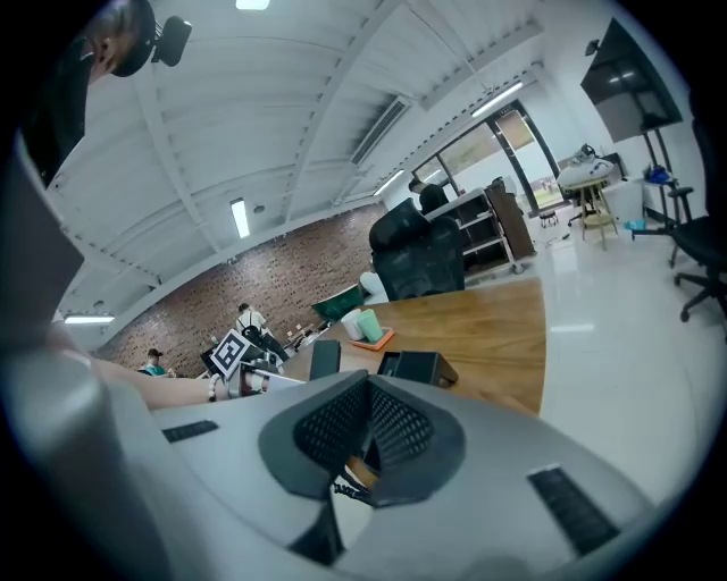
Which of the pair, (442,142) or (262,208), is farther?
(442,142)

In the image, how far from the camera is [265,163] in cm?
189.5

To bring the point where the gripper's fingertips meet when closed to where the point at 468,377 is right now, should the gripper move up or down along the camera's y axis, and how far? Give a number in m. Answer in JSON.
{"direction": "down", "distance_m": 0.105}

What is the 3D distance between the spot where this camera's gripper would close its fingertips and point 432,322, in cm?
43.2

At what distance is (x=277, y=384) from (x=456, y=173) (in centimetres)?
498.9

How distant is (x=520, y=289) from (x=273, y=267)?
4013 mm

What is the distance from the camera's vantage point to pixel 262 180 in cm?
221.9

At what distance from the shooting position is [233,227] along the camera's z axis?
9.312 ft

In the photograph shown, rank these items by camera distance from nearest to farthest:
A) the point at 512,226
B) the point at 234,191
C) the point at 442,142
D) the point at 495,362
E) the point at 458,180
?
the point at 495,362 → the point at 512,226 → the point at 234,191 → the point at 442,142 → the point at 458,180

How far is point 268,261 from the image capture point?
347.2 cm

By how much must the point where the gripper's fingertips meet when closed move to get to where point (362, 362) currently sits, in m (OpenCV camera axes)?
(-0.002, 0.168, 0.370)

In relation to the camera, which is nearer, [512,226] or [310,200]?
[512,226]

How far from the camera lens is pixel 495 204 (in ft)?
4.521

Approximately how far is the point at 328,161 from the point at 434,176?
287.7cm

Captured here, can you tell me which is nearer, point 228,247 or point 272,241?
point 228,247

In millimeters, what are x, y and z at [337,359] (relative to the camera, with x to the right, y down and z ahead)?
(-43, 111, 249)

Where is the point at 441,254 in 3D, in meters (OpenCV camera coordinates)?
(0.292, -0.125, 0.627)

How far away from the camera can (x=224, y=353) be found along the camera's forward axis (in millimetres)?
223

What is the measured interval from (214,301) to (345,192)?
12.356 ft

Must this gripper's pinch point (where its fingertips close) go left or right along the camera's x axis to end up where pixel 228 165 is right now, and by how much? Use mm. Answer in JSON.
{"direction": "left", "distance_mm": 1683}

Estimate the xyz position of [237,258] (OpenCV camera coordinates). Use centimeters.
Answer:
(-273.1, -61.6, 314.1)

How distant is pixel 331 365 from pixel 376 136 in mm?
2990

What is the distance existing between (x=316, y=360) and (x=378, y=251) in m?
0.687

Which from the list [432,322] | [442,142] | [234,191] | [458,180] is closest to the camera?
[432,322]

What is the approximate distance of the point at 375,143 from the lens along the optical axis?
218.5 cm

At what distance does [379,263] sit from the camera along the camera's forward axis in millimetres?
882

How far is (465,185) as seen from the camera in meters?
3.474
